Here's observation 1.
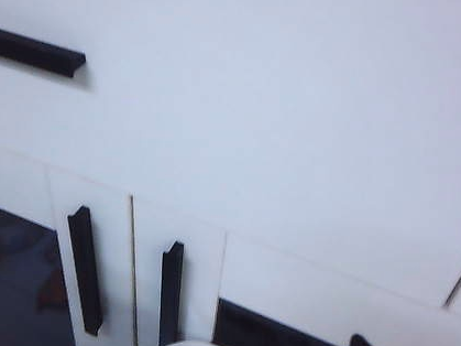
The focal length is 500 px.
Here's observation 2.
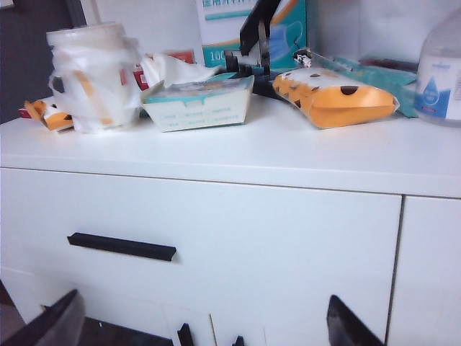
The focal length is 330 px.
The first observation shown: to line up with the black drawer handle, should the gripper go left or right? left
